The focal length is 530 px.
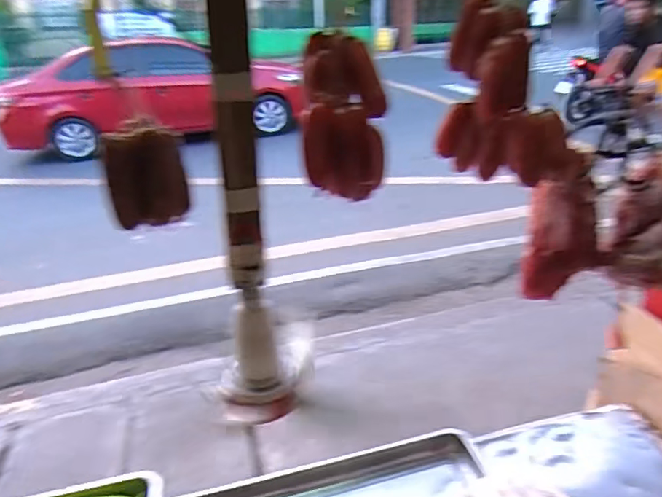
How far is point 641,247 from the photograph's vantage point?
599 millimetres

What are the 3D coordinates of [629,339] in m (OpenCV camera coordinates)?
(1.005, 0.308, 1.733)

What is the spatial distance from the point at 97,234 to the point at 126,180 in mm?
279

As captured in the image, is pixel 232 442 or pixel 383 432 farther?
pixel 383 432

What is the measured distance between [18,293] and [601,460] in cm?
100.0

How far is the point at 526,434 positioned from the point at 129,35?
3.294ft

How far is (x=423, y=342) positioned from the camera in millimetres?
2366

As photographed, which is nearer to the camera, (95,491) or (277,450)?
(95,491)

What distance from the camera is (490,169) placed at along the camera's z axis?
1.915 ft

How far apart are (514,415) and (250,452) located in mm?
1100

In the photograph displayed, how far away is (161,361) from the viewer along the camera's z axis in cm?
269.5

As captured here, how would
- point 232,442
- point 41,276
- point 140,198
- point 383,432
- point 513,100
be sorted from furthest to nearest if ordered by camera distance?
point 383,432 → point 232,442 → point 41,276 → point 513,100 → point 140,198

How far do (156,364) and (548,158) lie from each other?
2528 mm

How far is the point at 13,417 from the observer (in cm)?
228.6

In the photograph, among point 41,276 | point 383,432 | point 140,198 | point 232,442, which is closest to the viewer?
point 140,198

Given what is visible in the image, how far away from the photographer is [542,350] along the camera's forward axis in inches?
85.19

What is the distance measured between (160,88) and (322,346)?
6.388 feet

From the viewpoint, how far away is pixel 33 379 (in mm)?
2404

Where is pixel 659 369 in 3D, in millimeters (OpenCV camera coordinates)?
(1074, 394, 1679)

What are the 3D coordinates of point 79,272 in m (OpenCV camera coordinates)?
(-0.320, 0.031, 0.681)

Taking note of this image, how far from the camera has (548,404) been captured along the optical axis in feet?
6.961

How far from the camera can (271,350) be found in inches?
23.24

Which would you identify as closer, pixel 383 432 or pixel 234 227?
pixel 234 227
